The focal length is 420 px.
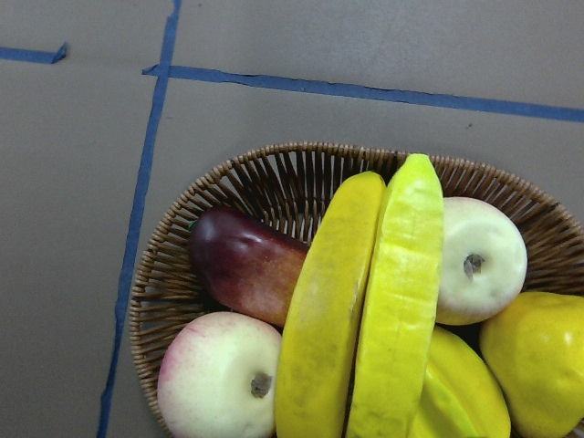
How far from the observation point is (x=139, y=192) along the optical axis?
33.0 cm

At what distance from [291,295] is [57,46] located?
28.4 cm

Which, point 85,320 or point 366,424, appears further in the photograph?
point 85,320

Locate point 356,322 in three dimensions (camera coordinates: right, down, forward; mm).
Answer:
(32, 53, 212)

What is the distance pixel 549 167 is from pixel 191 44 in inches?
11.46

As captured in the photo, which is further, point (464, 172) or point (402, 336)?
point (464, 172)

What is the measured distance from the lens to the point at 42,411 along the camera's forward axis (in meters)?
0.321

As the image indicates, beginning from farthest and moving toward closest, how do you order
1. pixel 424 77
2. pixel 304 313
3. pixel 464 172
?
pixel 424 77, pixel 464 172, pixel 304 313

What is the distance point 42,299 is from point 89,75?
18.3 centimetres

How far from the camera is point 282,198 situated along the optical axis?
0.307 metres

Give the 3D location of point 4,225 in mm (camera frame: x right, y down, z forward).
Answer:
(-231, 7, 336)

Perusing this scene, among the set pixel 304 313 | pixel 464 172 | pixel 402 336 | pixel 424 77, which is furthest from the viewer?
pixel 424 77

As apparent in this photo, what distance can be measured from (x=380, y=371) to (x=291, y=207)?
145 millimetres

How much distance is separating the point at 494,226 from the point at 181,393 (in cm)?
19.7

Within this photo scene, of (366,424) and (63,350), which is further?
(63,350)

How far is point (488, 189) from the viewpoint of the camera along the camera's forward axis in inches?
10.97

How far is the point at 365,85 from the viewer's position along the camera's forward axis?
0.326 meters

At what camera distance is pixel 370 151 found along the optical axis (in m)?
0.273

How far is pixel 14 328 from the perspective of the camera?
0.328m

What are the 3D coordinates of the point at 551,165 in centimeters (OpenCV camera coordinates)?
(19.1, -3.8, 31.2)

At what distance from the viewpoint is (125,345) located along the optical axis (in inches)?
12.63

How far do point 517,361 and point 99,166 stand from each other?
0.320 metres

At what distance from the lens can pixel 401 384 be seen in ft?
0.645
